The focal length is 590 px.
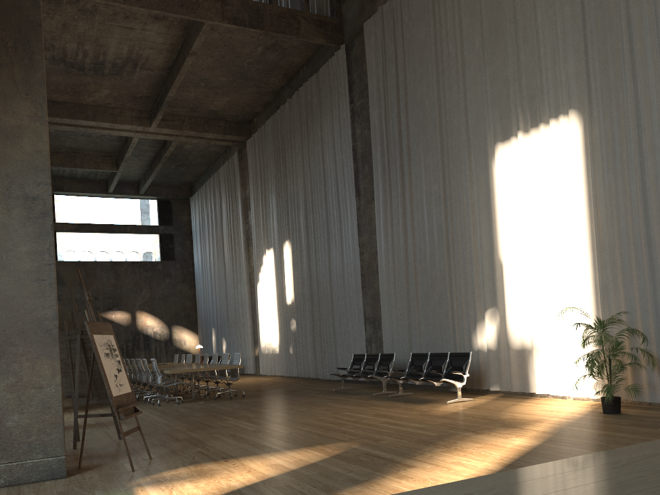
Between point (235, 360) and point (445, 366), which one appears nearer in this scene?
point (445, 366)

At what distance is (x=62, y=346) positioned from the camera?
786 cm

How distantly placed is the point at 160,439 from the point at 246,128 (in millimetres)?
16493

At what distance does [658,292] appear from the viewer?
7923 mm

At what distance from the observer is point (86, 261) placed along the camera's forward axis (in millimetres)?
28258

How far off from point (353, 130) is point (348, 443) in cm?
1063

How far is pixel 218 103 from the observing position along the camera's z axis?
20.8 m

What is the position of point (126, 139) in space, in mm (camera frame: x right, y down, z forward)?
(-7701, -4026, 23325)

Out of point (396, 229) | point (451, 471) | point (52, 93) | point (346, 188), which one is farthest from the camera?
point (52, 93)

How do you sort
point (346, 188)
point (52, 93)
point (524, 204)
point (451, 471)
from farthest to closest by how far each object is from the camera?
point (52, 93) → point (346, 188) → point (524, 204) → point (451, 471)

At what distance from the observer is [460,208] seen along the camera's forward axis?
11.6 meters

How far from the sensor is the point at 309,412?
9644mm

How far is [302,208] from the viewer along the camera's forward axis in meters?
18.1

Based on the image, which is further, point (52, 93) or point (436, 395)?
point (52, 93)

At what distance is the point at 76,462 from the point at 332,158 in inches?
451

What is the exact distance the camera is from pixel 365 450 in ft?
19.9

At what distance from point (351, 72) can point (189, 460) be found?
1202cm

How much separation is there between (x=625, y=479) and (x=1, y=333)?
5370 mm

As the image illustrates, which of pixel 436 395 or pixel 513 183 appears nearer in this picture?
pixel 513 183

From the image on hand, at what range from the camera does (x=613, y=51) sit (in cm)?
879

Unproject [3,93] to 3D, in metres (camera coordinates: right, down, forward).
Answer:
(-3.16, -1.47, 6.01)

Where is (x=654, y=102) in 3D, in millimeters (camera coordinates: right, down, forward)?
(4279, -1888, 8170)

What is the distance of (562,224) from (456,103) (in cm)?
356
